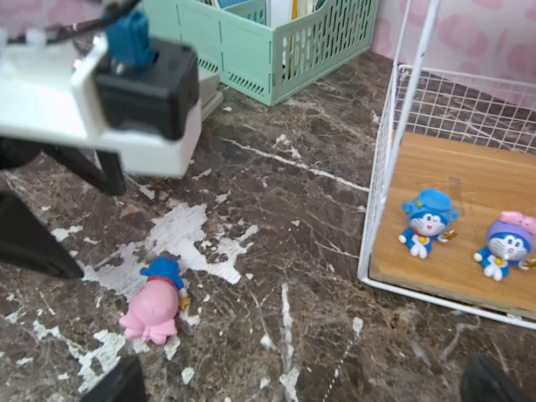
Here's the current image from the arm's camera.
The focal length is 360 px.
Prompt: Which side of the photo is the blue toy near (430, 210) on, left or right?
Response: right

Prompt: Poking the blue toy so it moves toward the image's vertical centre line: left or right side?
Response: right

